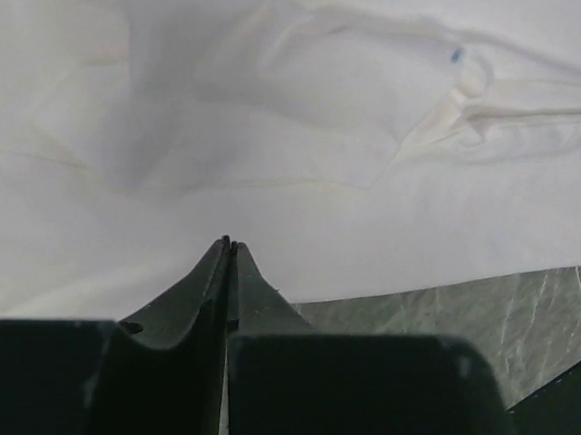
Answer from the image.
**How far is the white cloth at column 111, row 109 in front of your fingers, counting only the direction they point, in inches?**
2.8

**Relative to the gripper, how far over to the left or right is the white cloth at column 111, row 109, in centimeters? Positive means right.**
-5.7

